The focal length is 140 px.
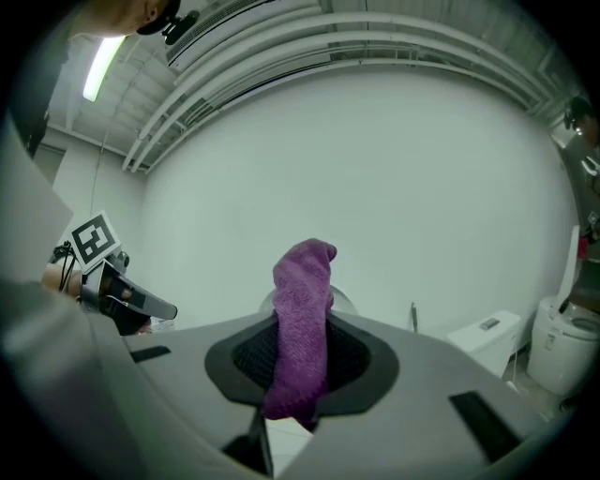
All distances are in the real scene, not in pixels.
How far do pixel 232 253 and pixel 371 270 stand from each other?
83.6 centimetres

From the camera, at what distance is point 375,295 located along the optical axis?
61.9cm

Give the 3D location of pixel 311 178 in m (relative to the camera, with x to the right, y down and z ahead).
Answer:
(0.057, -0.354, 0.780)

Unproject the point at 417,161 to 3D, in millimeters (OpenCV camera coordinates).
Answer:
(660, -445, 612)

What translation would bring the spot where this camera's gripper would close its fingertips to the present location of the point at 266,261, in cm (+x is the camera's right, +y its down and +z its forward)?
(-19.9, 7.3, 70.3)

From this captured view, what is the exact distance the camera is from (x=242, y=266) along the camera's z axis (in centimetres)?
85.4

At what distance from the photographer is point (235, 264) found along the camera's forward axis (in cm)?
86.9

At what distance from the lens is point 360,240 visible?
67.4 cm

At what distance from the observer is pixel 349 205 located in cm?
70.8

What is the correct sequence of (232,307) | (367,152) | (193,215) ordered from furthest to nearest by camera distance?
(193,215), (232,307), (367,152)

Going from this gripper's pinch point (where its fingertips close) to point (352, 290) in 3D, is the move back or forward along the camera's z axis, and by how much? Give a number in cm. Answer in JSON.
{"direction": "forward", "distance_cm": 54.8}

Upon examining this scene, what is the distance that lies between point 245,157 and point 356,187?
832 mm

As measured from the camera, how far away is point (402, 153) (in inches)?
25.25

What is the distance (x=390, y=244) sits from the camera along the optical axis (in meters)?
0.628

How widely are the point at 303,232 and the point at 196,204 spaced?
993 millimetres

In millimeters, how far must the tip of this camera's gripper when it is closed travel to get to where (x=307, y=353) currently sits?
39

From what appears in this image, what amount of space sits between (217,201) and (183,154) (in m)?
1.059

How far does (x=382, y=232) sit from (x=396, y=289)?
28.9 cm

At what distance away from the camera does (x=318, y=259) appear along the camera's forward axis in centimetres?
11.5

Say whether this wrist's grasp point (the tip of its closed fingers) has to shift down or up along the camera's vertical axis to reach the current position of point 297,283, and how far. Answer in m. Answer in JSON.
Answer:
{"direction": "up", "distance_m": 0.022}

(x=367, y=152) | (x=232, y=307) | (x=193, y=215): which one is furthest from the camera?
(x=193, y=215)

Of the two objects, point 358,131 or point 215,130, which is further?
point 215,130

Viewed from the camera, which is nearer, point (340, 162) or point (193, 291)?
point (340, 162)

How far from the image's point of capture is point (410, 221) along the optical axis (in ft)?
1.995

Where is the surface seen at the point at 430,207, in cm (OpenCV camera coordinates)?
(67.1, -16.7, 57.7)

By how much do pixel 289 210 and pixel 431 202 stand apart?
2.585 feet

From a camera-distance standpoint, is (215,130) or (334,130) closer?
(334,130)
